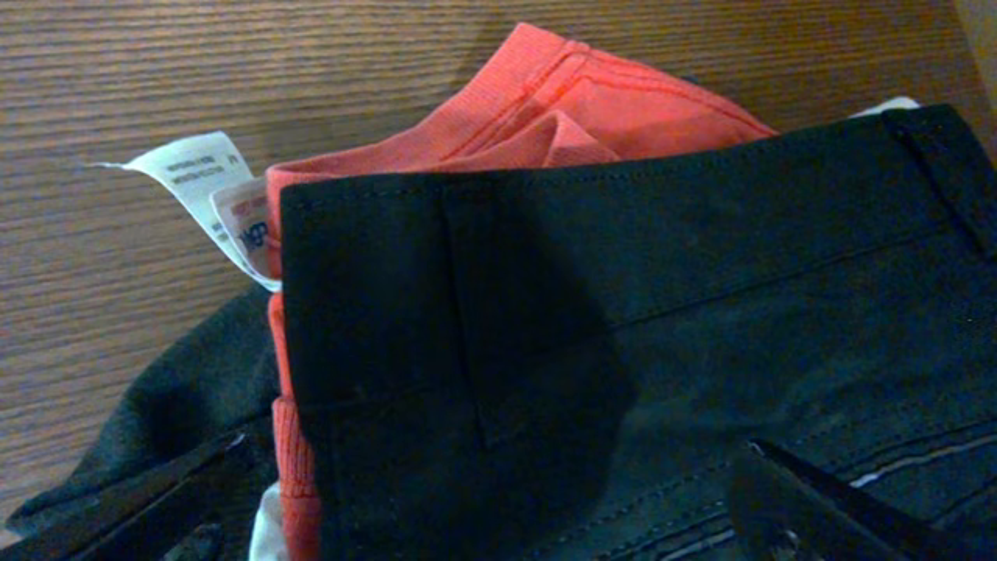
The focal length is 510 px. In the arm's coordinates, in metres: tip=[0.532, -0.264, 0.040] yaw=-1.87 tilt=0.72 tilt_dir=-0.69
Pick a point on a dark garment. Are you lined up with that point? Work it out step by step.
Dark garment: pixel (566, 326)
Where the gripper would land if lowered vertically: (476, 458)
Offset right in the image ≈ 0.022 m
Offset up in the image ≈ 0.029 m
Image right, in the arm's axes = (cos(yaw), sin(yaw)) = (cos(-1.87), sin(-1.87)) = (-0.295, -0.956)
Image up, in the arm's axes = (-sin(yaw), cos(yaw)) = (0.956, -0.295)
Move = offset right × image right + offset up × image up = 0.022 × (-0.295, -0.956) + 0.029 × (0.956, -0.295) = (0.021, -0.030) m
Target = tip + move = (0.532, -0.264) + (0.021, -0.030) = (0.553, -0.294) m
Distance to move = √(0.021² + (-0.030)²) = 0.037 m
Lined up (within 0.02 m)? 0.037 ≥ 0.02, so no
